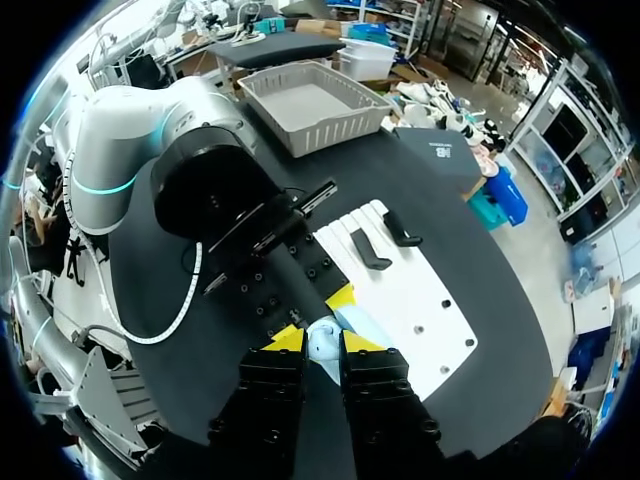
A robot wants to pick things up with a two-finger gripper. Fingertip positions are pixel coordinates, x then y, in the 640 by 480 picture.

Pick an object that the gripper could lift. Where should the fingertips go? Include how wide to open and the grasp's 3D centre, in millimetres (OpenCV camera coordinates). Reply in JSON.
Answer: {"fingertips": [[350, 229], [381, 281]], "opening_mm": 85, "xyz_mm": [57, 5, 290]}

